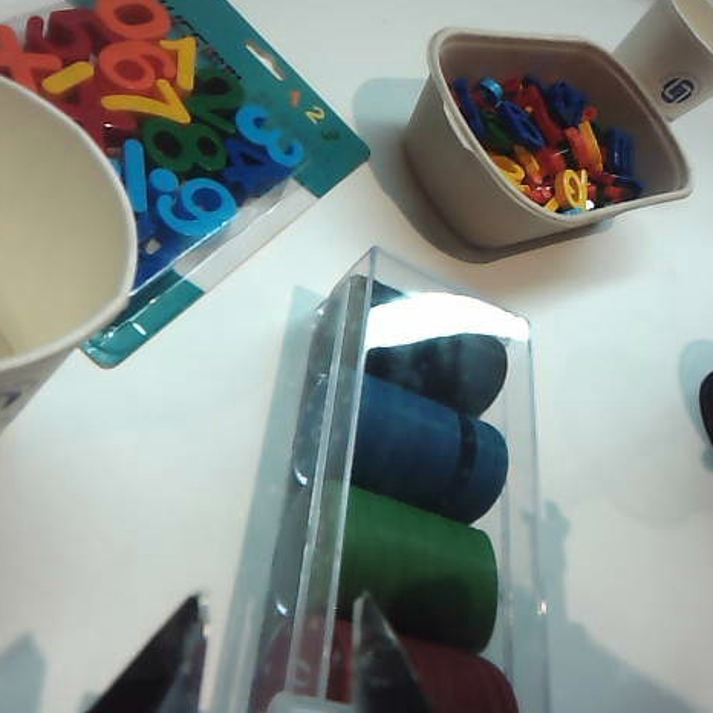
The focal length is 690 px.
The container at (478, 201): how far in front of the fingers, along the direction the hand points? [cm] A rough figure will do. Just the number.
24
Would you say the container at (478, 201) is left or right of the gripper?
right
